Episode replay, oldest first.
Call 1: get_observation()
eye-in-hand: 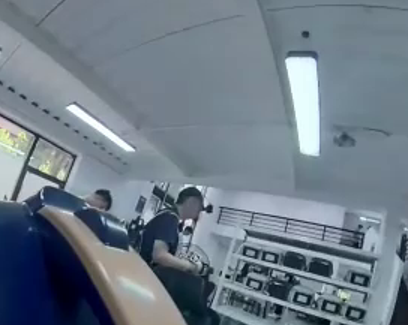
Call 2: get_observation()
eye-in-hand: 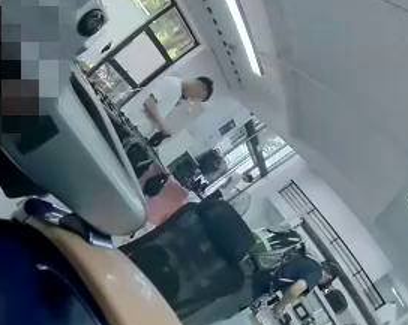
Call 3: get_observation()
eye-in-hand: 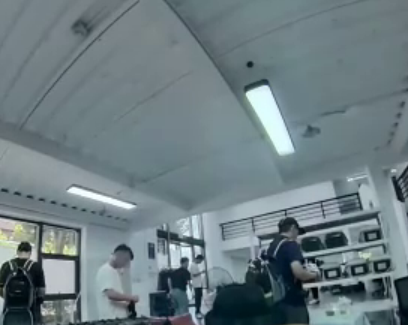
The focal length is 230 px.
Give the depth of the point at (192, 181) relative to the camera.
3.62 metres.
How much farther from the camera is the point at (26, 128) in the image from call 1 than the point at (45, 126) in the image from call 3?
1.31 metres.
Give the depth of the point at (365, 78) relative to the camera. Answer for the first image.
1.65 metres.
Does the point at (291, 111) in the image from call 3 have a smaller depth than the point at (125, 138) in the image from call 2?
No.
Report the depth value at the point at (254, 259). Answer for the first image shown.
2.75 metres.
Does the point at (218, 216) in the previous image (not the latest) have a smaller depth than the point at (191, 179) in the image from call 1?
Yes.
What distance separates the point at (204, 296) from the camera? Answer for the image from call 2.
0.85 metres.
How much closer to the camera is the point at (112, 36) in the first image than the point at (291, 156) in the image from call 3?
1.38 metres.
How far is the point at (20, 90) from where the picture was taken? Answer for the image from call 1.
2.95 metres.
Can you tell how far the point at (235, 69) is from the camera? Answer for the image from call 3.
1.99 metres.
